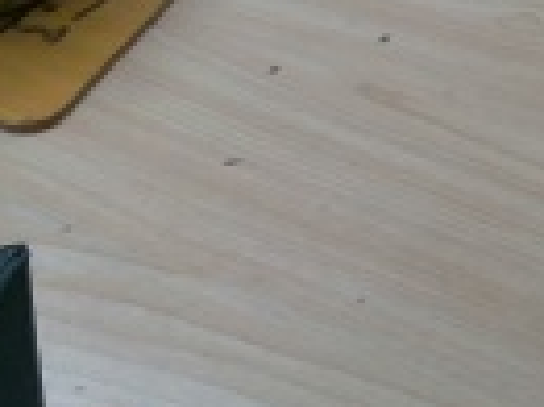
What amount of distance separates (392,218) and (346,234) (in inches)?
0.59

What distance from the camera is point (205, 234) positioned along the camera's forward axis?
0.26 m

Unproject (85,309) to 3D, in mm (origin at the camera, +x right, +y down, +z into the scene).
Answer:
(-50, 29, 247)

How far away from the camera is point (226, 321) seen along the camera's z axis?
0.24 metres

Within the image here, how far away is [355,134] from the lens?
11.28 inches

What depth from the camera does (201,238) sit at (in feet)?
0.86

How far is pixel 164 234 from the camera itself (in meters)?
0.26

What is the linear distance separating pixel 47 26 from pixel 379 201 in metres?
0.14

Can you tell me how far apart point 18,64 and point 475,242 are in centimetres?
16.4

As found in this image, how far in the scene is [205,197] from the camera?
10.69 inches

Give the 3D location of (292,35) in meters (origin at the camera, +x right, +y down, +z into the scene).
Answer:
(0.008, -0.059, 0.320)

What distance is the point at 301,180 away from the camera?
274mm

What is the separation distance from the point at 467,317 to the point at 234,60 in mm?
126

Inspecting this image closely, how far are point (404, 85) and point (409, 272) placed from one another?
77 mm

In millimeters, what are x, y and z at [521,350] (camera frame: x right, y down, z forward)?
(66, 39, 232)

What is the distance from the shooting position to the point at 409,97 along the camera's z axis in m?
0.30

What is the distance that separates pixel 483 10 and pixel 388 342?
147 millimetres

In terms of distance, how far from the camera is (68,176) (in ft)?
0.92
